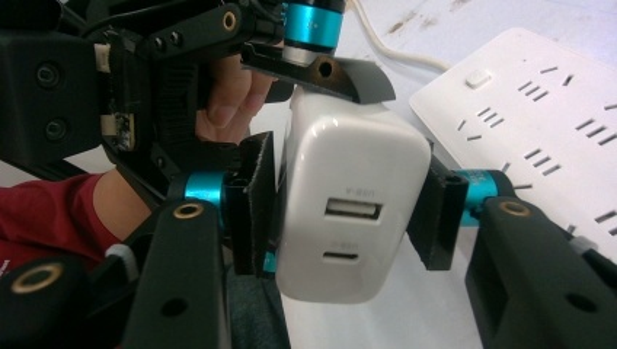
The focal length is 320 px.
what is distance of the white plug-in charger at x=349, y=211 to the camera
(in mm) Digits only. 82
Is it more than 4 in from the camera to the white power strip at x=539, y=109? yes
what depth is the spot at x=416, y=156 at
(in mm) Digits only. 76
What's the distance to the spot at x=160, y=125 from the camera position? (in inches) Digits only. 5.5
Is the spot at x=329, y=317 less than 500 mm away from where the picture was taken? yes
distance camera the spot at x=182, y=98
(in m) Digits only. 0.145
